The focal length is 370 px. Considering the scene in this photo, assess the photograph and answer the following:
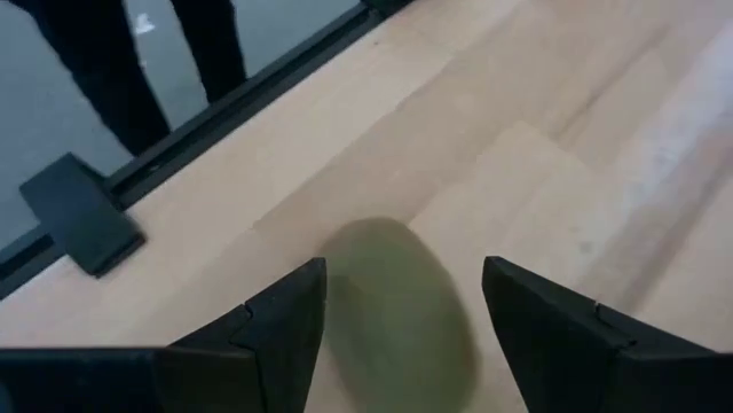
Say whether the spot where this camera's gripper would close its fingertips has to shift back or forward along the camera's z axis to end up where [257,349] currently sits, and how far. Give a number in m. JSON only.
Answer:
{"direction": "back", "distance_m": 0.051}

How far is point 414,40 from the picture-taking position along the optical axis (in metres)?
0.203

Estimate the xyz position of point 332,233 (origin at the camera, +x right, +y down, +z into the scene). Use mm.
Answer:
(-16, 10, 163)

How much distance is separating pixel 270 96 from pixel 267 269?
88mm

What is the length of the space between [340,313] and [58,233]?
12.1 cm

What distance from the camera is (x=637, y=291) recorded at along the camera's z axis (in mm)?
158

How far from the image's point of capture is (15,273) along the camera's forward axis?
0.150 m

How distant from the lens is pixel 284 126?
0.182 m

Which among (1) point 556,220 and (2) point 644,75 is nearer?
(1) point 556,220

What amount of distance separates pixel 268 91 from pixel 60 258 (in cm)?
11.8

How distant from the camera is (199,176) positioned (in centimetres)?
17.1

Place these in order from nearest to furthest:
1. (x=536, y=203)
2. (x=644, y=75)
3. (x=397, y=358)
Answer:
(x=397, y=358)
(x=536, y=203)
(x=644, y=75)

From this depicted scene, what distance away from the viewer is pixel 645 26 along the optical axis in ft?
0.701

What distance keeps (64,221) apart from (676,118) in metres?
0.294

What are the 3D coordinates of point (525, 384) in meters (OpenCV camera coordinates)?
(0.036, 0.040, 0.084)

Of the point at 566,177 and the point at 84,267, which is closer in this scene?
the point at 84,267

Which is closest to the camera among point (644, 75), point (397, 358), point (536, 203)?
point (397, 358)

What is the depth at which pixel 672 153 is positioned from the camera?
0.602 ft

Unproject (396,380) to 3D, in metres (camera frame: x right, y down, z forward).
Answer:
(0.011, 0.066, 0.143)

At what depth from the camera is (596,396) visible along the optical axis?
2.43 inches

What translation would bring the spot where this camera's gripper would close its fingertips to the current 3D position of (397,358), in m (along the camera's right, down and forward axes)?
(0.001, 0.040, 0.037)

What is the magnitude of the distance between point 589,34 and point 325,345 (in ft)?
0.718

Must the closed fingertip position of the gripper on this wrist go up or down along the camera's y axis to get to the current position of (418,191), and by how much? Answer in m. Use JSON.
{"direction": "up", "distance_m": 0.027}

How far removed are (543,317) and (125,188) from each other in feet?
0.579

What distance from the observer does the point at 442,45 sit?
0.665ft

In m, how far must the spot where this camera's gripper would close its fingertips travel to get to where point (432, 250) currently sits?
0.055
